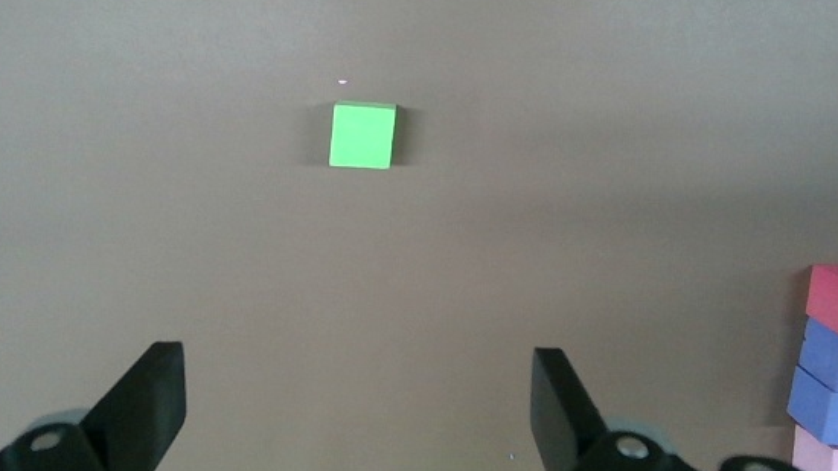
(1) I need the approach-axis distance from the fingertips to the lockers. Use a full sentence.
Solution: I don't see any lockers in this image.
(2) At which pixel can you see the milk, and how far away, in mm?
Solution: I don't see any milk in this image.
